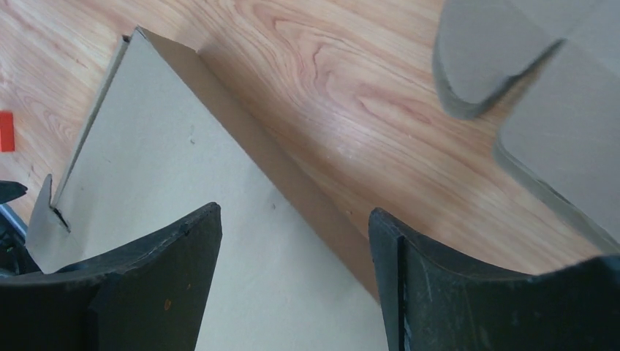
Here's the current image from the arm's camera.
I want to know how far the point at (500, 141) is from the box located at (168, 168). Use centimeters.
roughly 19.2 cm

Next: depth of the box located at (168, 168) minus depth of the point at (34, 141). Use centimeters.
roughly -18.0 cm

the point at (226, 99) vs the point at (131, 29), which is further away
the point at (131, 29)

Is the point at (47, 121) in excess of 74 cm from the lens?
no

